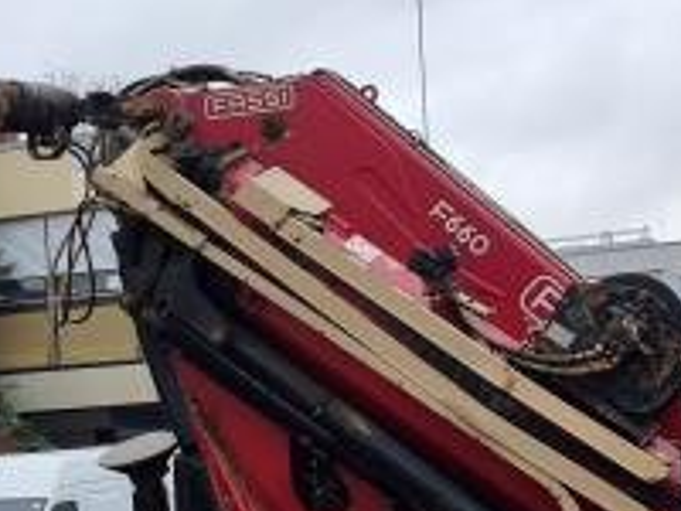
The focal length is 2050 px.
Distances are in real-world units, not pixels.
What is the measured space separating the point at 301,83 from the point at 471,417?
1.84 meters

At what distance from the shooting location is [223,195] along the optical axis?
927 centimetres

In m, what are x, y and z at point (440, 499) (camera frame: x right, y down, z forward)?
(0.44, 1.07, 9.00)

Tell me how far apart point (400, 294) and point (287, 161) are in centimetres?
97

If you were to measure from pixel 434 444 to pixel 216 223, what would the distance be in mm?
1378

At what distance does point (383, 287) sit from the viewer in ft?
29.2

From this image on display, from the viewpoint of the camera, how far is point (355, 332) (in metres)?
8.94

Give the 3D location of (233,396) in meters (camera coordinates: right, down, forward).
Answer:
(-0.49, 0.64, 9.34)

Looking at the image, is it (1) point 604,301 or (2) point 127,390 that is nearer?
(1) point 604,301

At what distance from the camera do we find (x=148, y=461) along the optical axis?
9.66m

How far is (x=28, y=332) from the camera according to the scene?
3363cm

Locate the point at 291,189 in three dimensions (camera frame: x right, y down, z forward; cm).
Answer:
(-22, -30, 922)

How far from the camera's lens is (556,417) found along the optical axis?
8.76m

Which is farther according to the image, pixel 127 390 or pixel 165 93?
pixel 127 390

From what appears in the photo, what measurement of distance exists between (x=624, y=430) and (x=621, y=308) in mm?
558

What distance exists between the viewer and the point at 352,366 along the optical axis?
29.7 feet

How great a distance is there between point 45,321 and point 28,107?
24423mm

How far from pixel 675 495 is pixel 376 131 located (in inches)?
84.8

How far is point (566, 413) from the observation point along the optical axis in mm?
8779

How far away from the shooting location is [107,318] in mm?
32903
